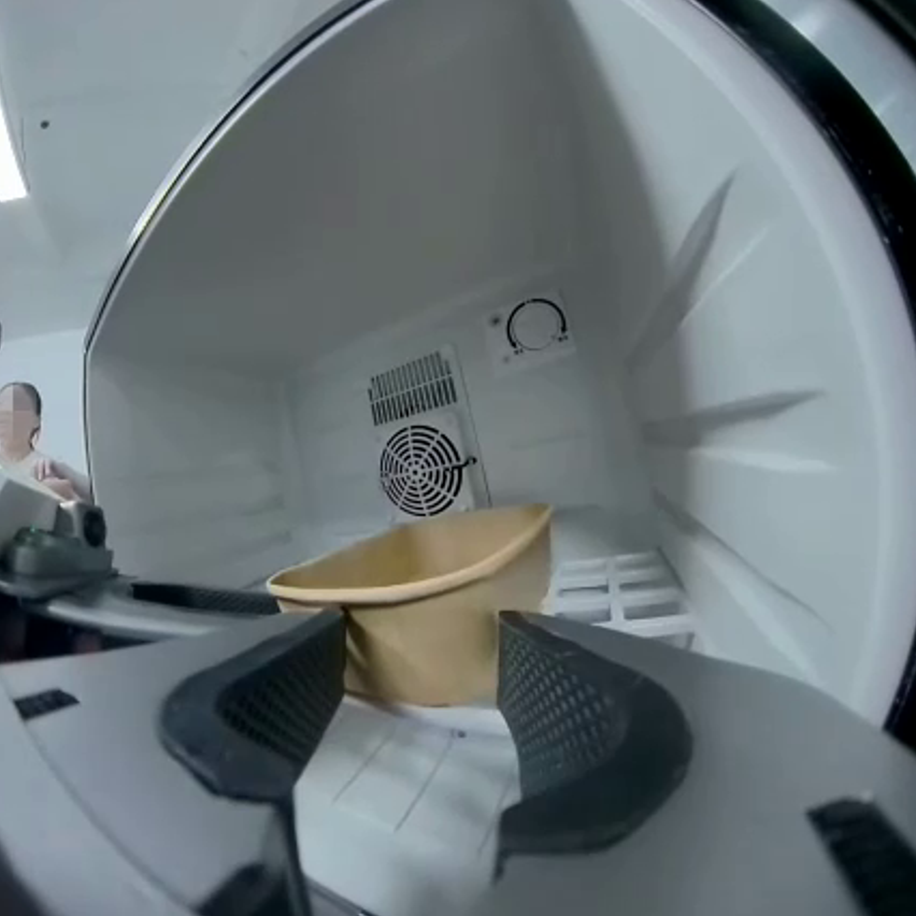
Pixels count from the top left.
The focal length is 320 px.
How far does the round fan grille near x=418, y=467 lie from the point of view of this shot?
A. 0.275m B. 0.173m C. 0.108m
A
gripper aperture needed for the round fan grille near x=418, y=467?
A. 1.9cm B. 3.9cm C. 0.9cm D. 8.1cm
D
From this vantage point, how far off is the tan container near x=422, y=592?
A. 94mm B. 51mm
A
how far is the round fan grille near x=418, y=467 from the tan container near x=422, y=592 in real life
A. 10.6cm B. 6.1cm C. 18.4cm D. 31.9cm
C
